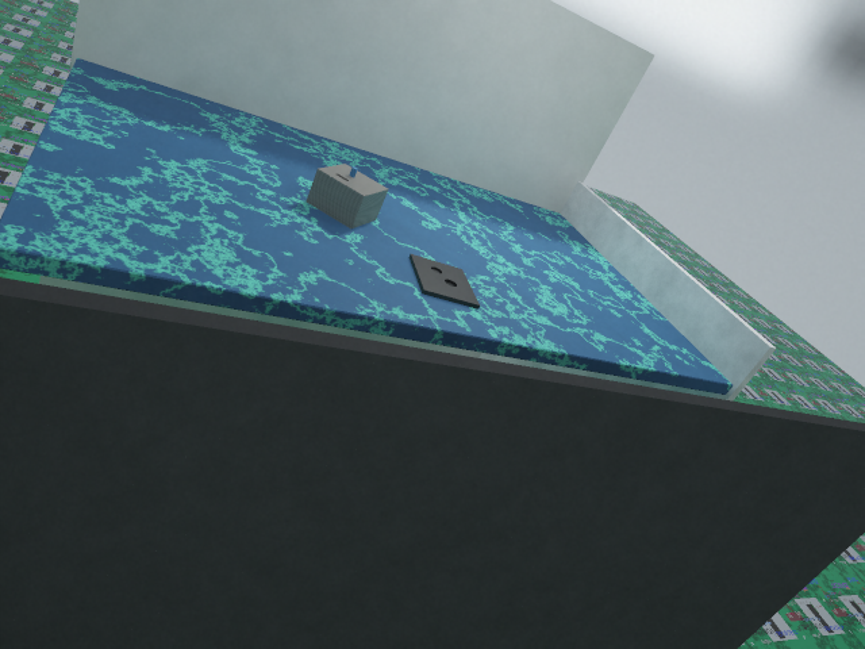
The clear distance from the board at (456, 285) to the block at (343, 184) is 0.12 m.
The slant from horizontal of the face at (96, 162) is 0°.
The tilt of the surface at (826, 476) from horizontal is 90°.
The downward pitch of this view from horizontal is 27°.
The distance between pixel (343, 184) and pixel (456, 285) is 0.28 m.
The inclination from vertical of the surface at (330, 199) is 0°.
